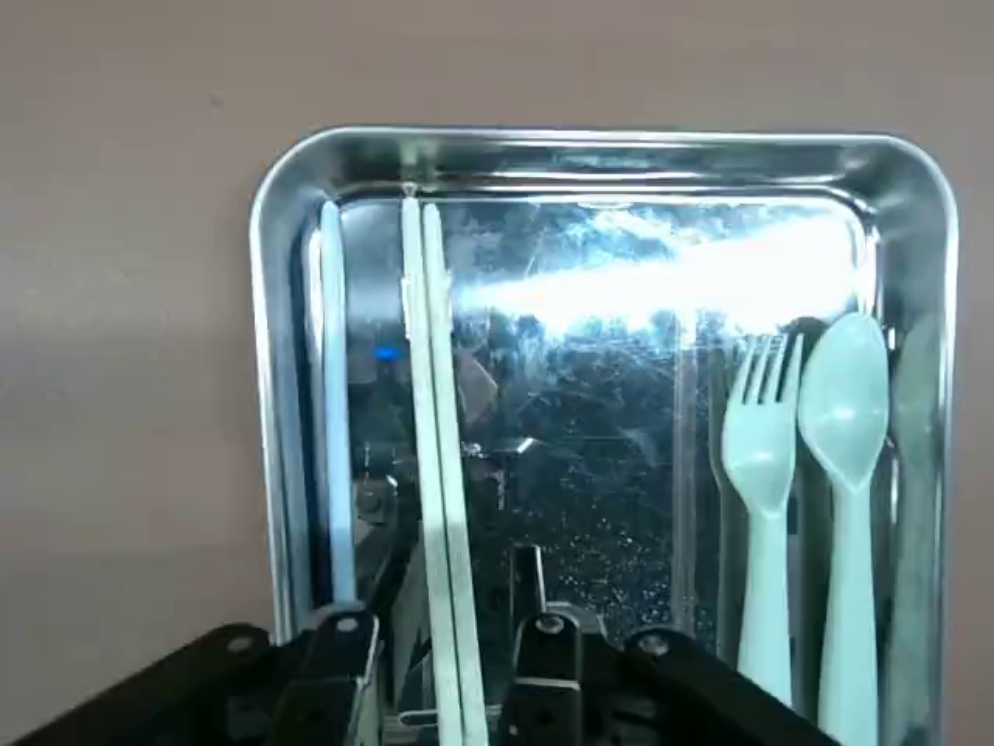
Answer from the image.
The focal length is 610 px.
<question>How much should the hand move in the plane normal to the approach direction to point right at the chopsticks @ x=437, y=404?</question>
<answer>1.0 cm to the left, then 4.1 cm up</answer>
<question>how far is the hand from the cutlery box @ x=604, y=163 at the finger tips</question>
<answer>About 12.4 cm</answer>
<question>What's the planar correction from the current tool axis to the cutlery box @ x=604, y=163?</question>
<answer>3.9 cm to the right, then 11.2 cm up</answer>
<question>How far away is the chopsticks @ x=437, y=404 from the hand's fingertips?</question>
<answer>About 4.9 cm</answer>
